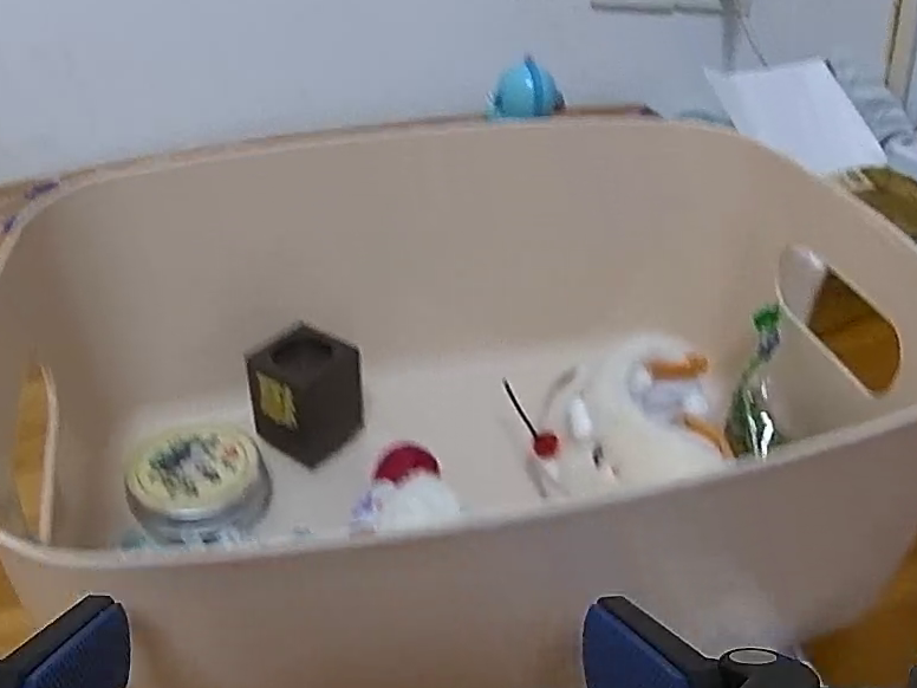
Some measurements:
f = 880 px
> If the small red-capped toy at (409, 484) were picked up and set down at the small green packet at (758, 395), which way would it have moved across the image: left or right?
right
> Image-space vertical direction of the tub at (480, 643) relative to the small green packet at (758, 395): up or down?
down
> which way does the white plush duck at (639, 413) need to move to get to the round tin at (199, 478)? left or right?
left
